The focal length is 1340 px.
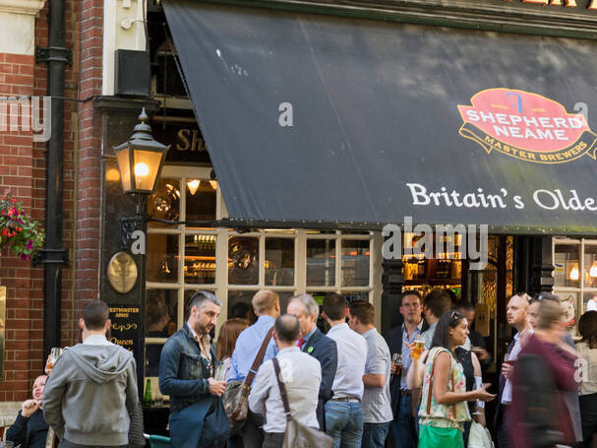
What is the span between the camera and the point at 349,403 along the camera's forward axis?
10404 mm

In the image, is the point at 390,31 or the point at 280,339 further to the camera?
the point at 390,31

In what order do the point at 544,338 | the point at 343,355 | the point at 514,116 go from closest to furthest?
1. the point at 544,338
2. the point at 343,355
3. the point at 514,116

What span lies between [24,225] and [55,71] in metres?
1.38

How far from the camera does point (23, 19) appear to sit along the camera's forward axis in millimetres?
11644

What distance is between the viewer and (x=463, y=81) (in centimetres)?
1240

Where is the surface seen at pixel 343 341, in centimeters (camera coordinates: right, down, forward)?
(35, 90, 1035)

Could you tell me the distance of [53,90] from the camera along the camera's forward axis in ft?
38.3

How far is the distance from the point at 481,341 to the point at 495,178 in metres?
1.44

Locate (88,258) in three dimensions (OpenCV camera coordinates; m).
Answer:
(-1.76, 0.30, 11.56)

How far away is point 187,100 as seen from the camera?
12.4 m

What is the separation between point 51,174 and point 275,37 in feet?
7.41

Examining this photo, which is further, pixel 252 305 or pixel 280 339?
pixel 252 305

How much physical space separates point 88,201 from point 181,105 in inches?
53.9

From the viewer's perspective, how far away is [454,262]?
548 inches

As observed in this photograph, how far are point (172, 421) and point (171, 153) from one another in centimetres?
356

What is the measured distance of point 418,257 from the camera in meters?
13.7

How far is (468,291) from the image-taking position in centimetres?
1389

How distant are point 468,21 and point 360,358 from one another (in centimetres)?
397

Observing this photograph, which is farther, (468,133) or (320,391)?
(468,133)

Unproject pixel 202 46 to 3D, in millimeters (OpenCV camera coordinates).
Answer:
(-799, -1481, 11498)

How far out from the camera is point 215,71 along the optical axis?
1138 centimetres

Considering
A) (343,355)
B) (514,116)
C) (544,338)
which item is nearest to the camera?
(544,338)
